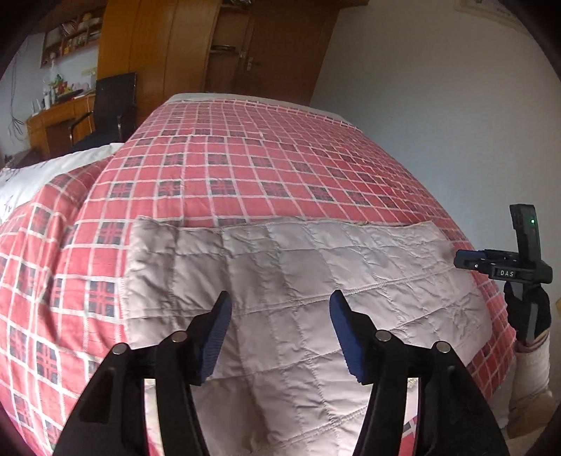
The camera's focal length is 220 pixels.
Question: Guess how far the quilted garment at (316, 281) is from the lens.
Answer: Its depth is about 8.2 in.

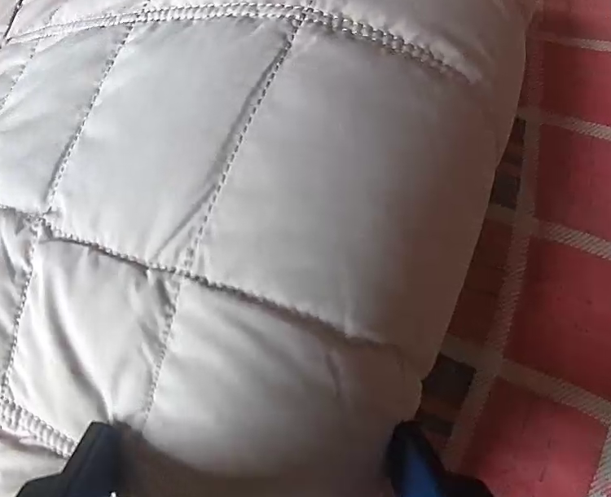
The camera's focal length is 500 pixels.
Question: Guess how far the jacket at (221, 166) is from the lens.
Answer: Its depth is about 5.3 in.

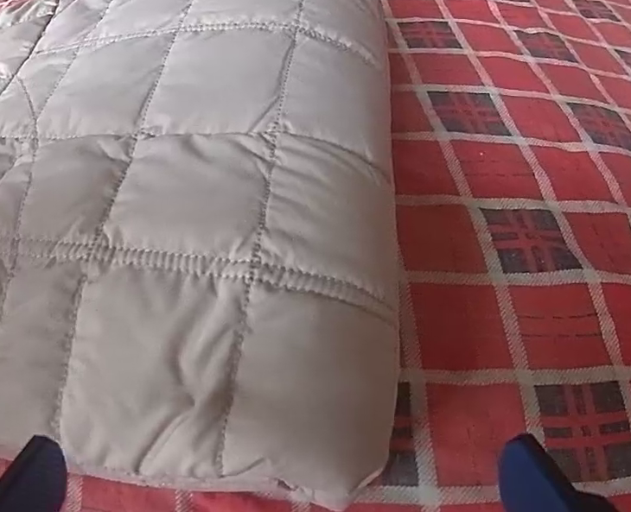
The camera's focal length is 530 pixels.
Question: Guess how far the red plaid bed cover at (628, 249) is from the lens.
Answer: Its depth is about 9.3 in.

